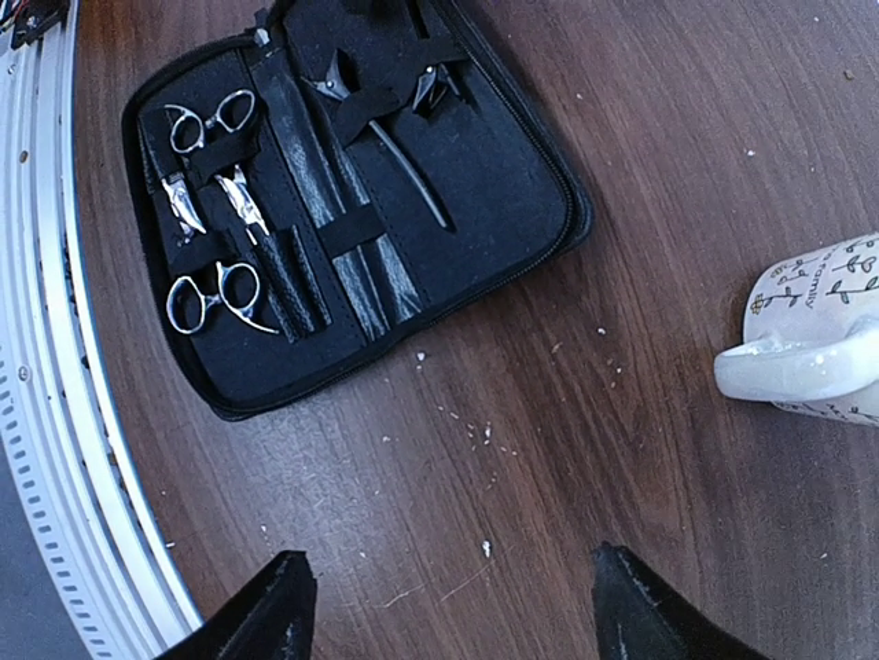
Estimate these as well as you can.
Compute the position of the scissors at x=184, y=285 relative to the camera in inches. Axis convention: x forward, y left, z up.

(8.6, 5.4, 0.9)

